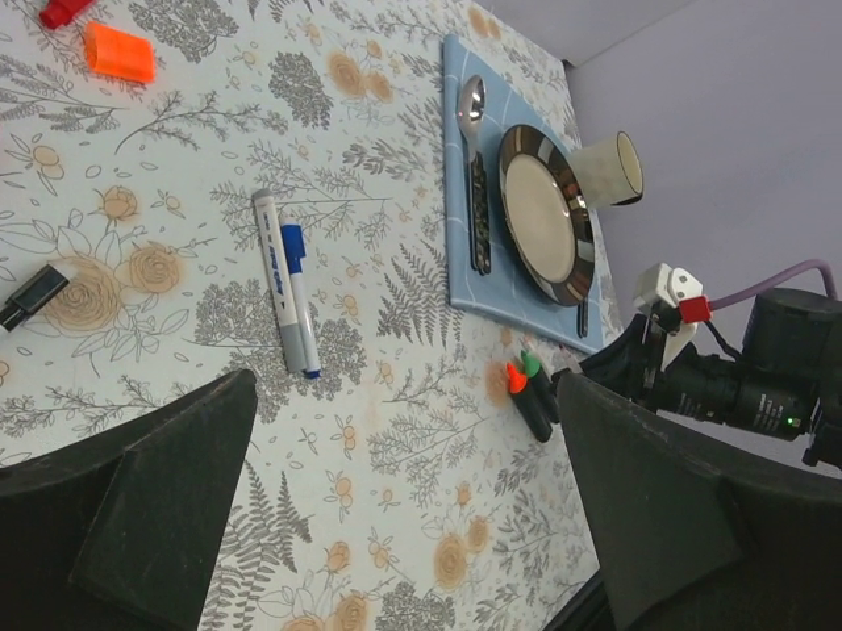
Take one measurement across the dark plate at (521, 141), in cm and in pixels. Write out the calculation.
Actual size ≈ 21.9 cm
Opposite edges: (517, 127), (576, 304)
Size in the image = √((576 − 517)² + (304 − 127)²) = 187 px
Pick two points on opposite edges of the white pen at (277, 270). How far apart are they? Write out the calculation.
Actual size ≈ 12.1 cm
Opposite edges: (261, 189), (297, 371)
Size in the image = √((297 − 261)² + (371 − 189)²) = 186 px
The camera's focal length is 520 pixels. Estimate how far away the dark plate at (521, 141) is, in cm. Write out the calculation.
Depth = focal length × actual size / size in the image = 520 × 21.9 / 187 = 60.9 cm
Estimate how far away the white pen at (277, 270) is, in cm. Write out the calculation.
Depth = focal length × actual size / size in the image = 520 × 12.1 / 186 = 33.8 cm
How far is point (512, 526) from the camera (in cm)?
48.1
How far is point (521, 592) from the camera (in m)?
0.471
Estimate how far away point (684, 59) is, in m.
0.760
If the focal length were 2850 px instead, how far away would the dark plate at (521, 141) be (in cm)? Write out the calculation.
Depth = focal length × actual size / size in the image = 2850 × 21.9 / 187 = 333.8 cm
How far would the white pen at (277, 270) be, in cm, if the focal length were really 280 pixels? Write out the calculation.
Depth = focal length × actual size / size in the image = 280 × 12.1 / 186 = 18.2 cm
